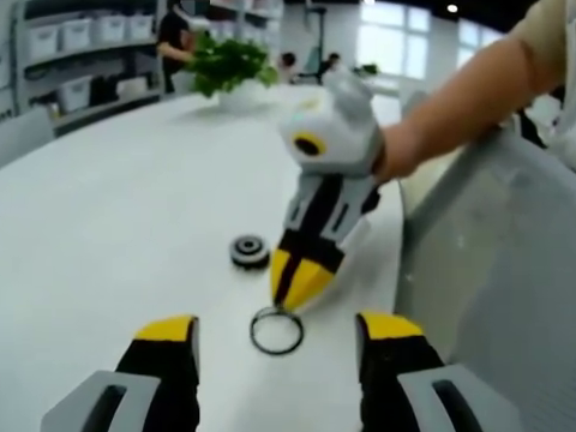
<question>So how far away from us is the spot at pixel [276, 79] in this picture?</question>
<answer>84.1 centimetres</answer>
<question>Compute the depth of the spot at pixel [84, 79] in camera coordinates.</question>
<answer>141.7 centimetres</answer>
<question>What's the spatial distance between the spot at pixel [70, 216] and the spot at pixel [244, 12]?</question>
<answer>364.6 centimetres</answer>
